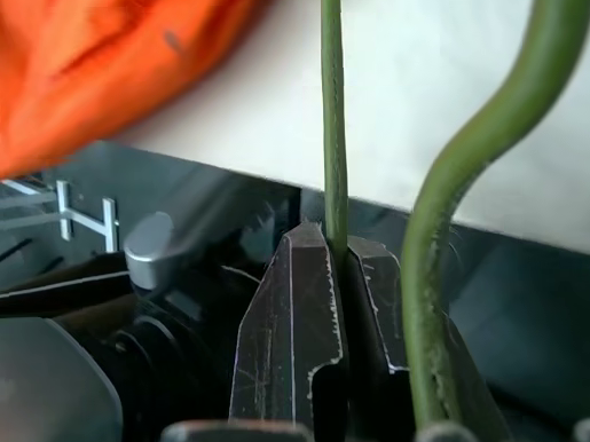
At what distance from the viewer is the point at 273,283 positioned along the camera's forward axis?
2.83 inches

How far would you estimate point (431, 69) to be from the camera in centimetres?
15.1

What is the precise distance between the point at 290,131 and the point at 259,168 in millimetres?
25

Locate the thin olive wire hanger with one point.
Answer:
(509,100)

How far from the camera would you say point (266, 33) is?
189 mm

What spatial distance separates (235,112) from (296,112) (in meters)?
0.036

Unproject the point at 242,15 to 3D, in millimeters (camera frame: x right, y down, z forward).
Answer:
(-20, -79, 171)

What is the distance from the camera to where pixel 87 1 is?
187 mm

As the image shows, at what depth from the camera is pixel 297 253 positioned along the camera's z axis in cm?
7.4

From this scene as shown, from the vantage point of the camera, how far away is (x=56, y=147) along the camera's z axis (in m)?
0.233

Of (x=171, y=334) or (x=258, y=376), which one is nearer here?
(x=258, y=376)

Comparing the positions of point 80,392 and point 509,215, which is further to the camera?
point 80,392

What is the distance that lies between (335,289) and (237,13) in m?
0.137

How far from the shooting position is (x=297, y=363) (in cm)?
5.6

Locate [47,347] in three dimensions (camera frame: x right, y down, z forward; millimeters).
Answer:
(-160, 82, 291)

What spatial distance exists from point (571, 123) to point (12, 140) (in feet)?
0.885

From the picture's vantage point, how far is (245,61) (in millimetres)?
199

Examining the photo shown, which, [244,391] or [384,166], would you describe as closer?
[244,391]
